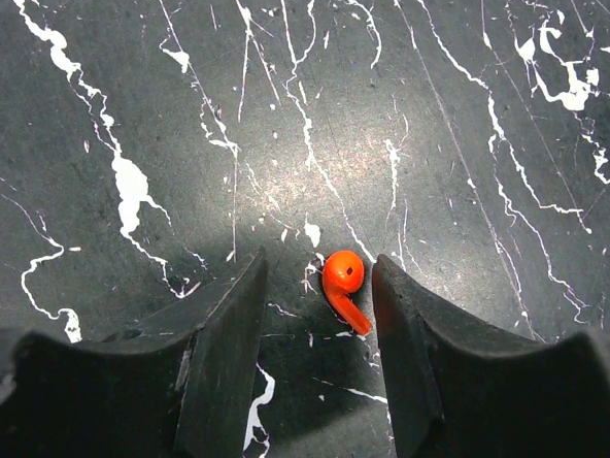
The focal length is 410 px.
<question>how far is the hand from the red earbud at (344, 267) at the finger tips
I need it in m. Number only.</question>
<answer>0.01</answer>
